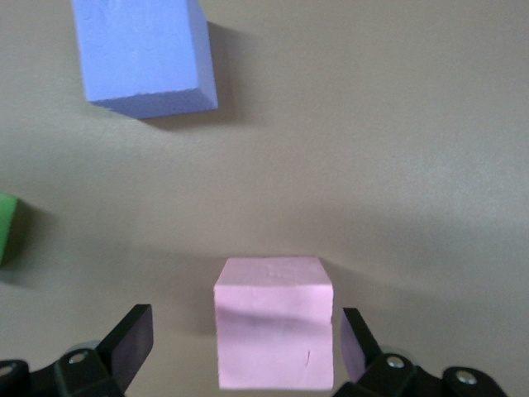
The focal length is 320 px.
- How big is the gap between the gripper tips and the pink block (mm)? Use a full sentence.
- The pink block lies roughly 15 mm from the fingertips.
